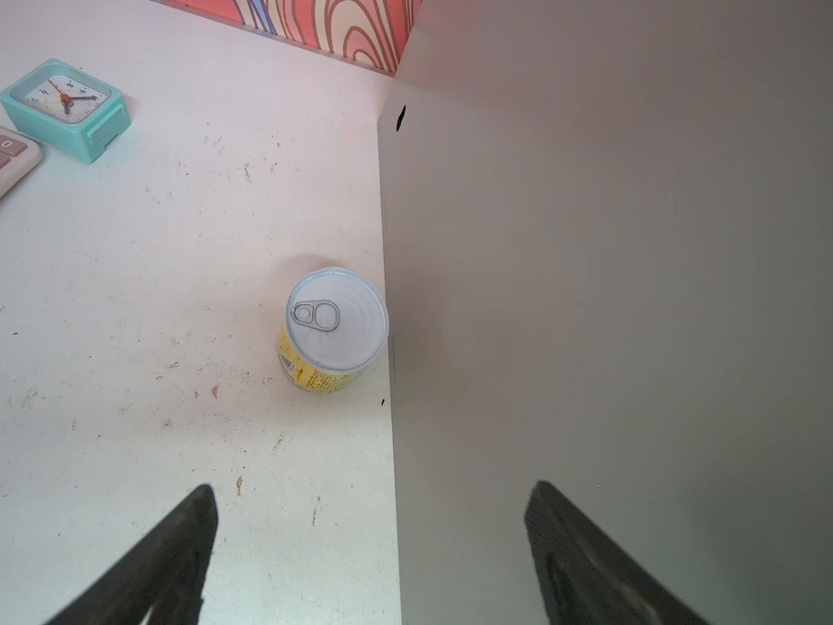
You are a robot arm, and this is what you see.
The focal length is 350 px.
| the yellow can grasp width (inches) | 2.8 |
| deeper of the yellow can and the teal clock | teal clock |
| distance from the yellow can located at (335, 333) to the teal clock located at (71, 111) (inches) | 10.8 |
